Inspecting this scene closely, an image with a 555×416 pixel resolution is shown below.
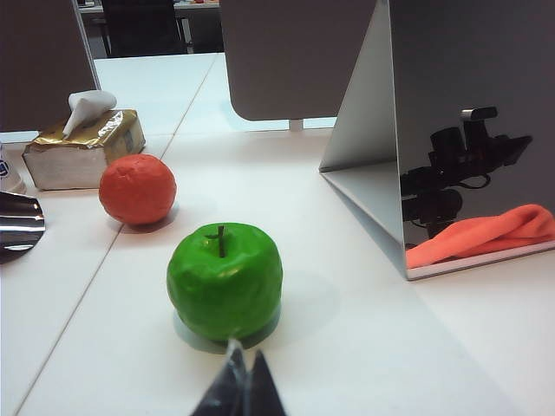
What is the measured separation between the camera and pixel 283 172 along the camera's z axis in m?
0.51

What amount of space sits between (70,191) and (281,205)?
10.39 inches

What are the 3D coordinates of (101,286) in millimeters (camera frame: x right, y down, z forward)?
(-155, 65, 335)

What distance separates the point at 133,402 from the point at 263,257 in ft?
0.39

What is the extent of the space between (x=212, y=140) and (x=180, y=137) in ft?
0.18

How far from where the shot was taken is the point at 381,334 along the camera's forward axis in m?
0.28

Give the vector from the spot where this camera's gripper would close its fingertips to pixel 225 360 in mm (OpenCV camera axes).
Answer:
(-31, 64, 171)

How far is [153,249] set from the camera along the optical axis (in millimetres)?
378

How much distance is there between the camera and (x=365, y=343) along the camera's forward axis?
275 millimetres

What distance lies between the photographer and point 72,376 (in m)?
0.26

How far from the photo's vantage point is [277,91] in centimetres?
59.9

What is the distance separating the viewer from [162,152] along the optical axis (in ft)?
1.91

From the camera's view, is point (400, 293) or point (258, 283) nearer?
point (258, 283)

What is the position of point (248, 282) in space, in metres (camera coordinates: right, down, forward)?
(-0.023, 0.047, 0.250)

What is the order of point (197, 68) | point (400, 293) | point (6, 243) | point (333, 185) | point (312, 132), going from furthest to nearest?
point (197, 68) → point (312, 132) → point (333, 185) → point (6, 243) → point (400, 293)

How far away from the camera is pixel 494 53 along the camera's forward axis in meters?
0.30

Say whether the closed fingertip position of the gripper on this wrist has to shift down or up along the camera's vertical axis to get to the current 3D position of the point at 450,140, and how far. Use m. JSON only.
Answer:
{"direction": "up", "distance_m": 0.092}

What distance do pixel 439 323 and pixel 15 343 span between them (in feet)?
1.01

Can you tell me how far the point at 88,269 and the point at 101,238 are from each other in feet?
0.16

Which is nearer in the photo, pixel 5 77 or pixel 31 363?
pixel 31 363

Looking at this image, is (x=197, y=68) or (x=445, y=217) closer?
(x=445, y=217)

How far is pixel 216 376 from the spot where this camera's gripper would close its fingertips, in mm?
180

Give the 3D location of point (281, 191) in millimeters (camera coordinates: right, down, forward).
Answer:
(-4, -21, 468)

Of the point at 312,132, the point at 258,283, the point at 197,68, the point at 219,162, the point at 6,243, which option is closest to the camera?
the point at 258,283

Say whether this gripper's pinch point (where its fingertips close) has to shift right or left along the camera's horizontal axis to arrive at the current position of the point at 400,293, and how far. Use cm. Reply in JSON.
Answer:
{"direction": "right", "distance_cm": 10.1}

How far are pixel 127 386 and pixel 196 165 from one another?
0.33 meters

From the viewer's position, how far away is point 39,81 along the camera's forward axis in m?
0.58
